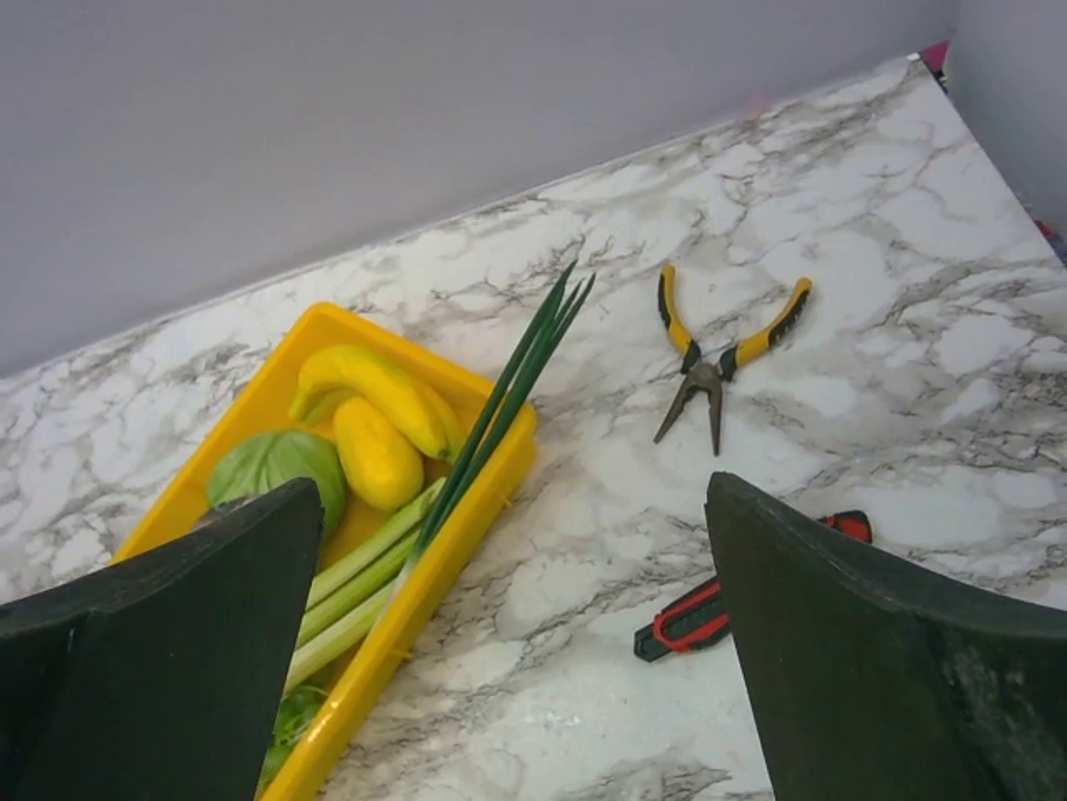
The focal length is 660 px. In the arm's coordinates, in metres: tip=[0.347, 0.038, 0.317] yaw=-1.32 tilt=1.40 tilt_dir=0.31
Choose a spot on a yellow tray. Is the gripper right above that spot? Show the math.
Yellow tray: at (417, 609)
Going straight down, the gripper lands at: (686, 670)
Gap right in the picture ≈ -0.170 m
Gap up in the picture ≈ 0.044 m
Picture right, in the arm's axes = (cos(yaw), sin(yaw)) = (cos(-1.32), sin(-1.32)) = (0.248, -0.969)
Picture up, in the arm's axes = (-sin(yaw), cos(yaw)) = (0.969, 0.248)
Move = gap right × picture right + gap up × picture up = -0.170 × (0.248, -0.969) + 0.044 × (0.969, 0.248) = (0.000, 0.176) m
Goal = tip + move = (0.347, 0.038) + (0.000, 0.176) = (0.347, 0.214) m
Length of the move = √(0.000² + 0.176²) = 0.176 m
Lined up (within 0.02 m)? 0.176 ≥ 0.02, so no
